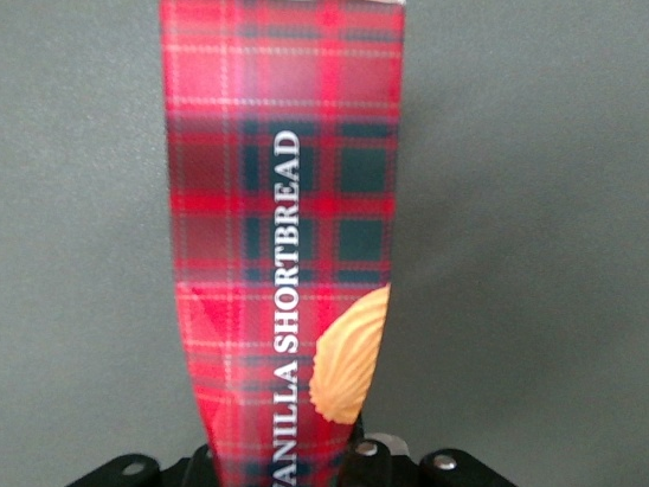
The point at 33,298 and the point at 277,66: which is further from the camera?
the point at 33,298

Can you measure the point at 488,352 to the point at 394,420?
4.9 centimeters

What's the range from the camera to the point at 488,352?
19.0 centimeters

